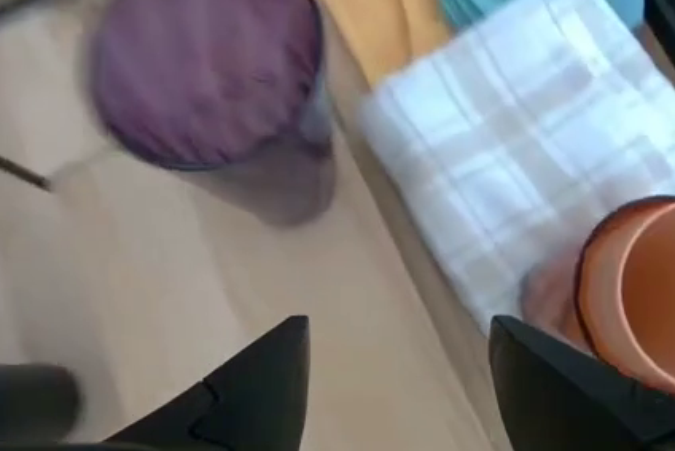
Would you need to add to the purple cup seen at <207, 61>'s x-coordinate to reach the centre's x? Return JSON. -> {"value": "yes"}
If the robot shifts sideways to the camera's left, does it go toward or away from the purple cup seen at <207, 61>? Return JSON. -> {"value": "toward"}
